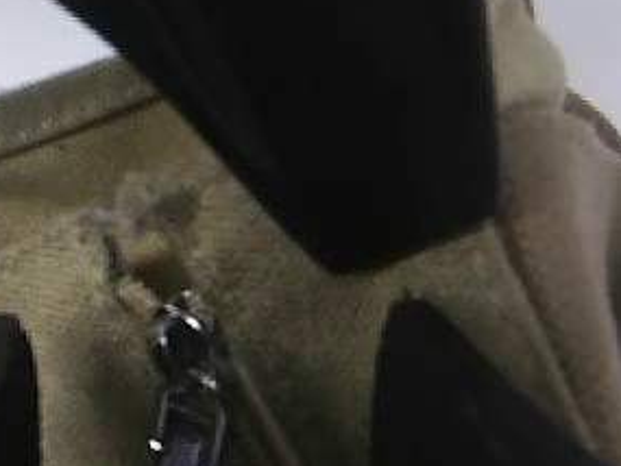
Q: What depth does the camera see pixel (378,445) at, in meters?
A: 0.12 m
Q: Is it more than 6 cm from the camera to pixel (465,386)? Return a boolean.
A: true
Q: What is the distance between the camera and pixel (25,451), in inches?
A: 4 in
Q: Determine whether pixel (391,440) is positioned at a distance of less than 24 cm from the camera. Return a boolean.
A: true
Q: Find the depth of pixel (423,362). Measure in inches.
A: 4 in
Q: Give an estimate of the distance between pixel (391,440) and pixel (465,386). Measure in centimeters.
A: 2 cm
